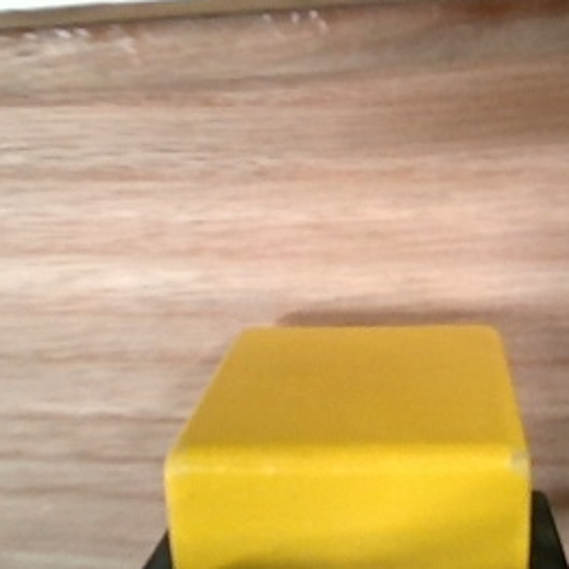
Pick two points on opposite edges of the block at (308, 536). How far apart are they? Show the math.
Physical size ≈ 4.8 cm
Endpoints: (171, 536), (528, 536)
Apparent size = 528 - 171 = 357 px
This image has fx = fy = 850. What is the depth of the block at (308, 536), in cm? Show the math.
Distance = focal length × physical size / apparent size = 850 × 4.8 / 357 = 11.4 cm
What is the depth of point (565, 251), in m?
0.166
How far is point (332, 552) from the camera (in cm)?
11.4
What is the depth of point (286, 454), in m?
0.113
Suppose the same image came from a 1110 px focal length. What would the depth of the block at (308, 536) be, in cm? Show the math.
Distance = focal length × physical size / apparent size = 1110 × 4.8 / 357 = 14.9 cm
